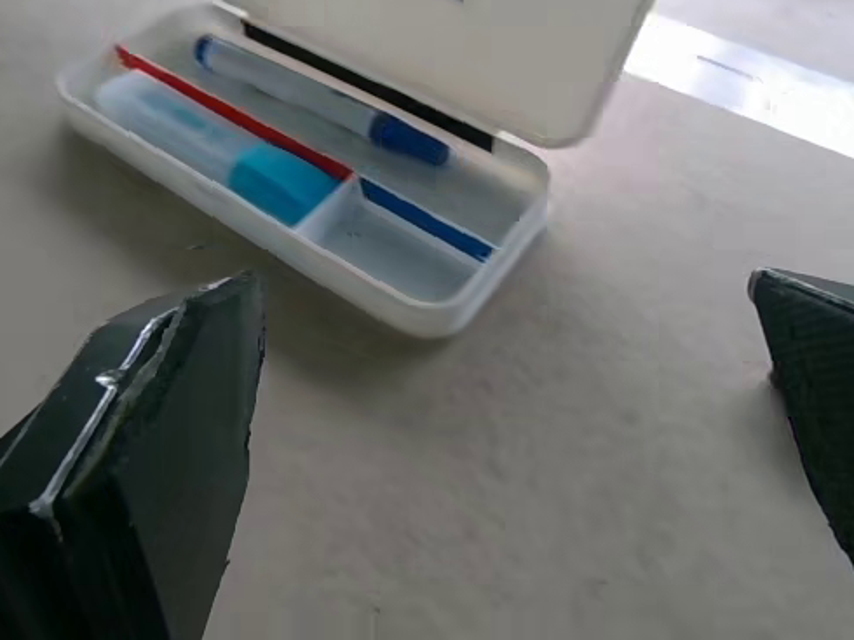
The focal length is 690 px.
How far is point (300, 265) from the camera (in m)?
0.228
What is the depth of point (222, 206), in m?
0.239
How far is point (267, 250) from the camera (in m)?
0.236
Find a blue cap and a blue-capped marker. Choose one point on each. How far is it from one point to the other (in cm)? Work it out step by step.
Blue cap: at (391, 133), depth ≈ 26.9 cm
Blue-capped marker: at (216, 54), depth ≈ 29.3 cm
Gap across the image ≈ 8.4 cm
Depth gap = 29.3 − 26.9 = 2.4 cm
Distance = √(gap across the image² + depth gap²) = √(8.4² + 2.4²) = 8.7 cm
